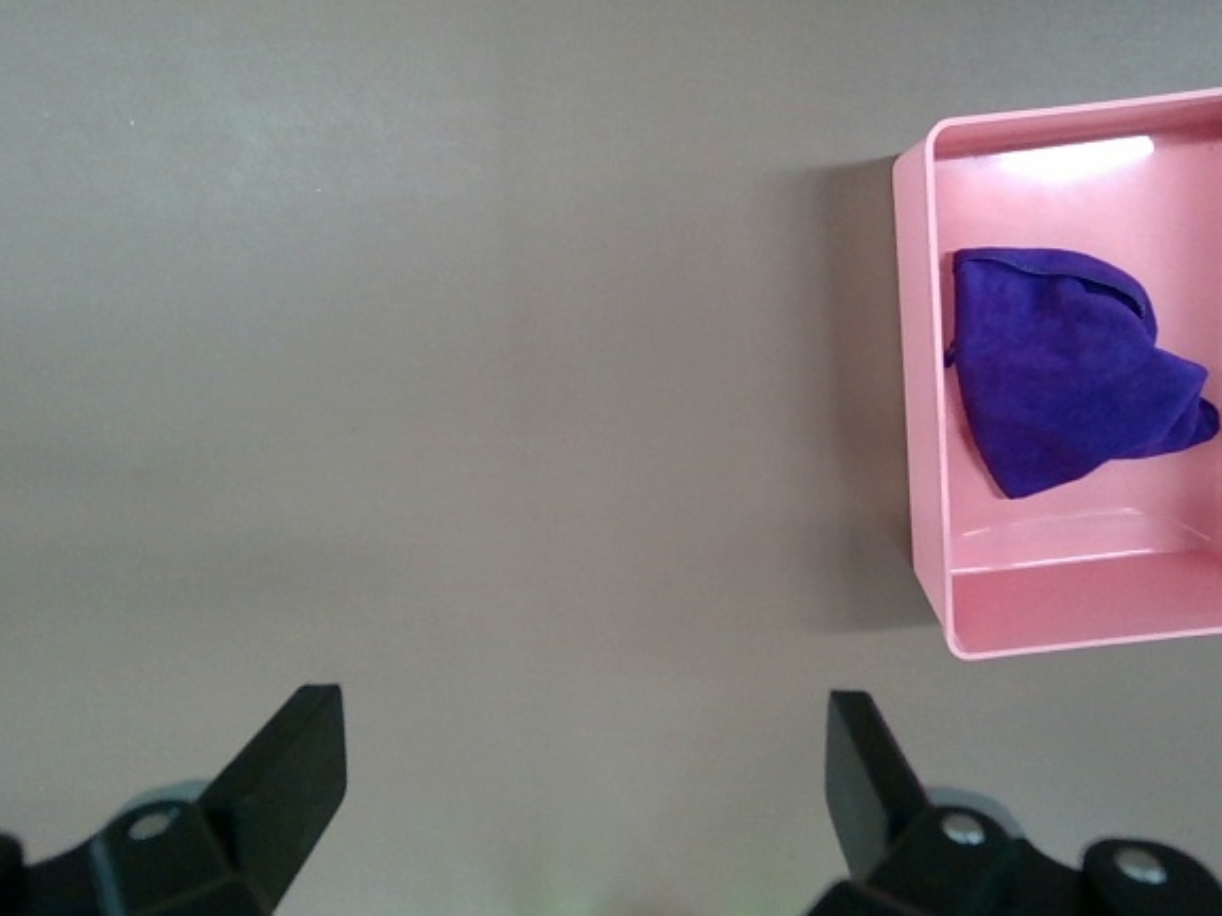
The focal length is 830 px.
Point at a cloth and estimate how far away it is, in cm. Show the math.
Position in the image: (1070, 368)
Opposite edges: (1041, 249), (1104, 463)
Apparent size = sqrt((1104 - 1041)^2 + (463 - 249)^2) = 223 px
Physical size ≈ 14.6 cm
Distance = focal length * physical size / apparent size = 830 * 14.6 / 223 = 54.3 cm
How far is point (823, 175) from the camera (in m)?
0.542
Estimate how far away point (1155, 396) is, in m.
0.506
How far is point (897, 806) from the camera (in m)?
0.114
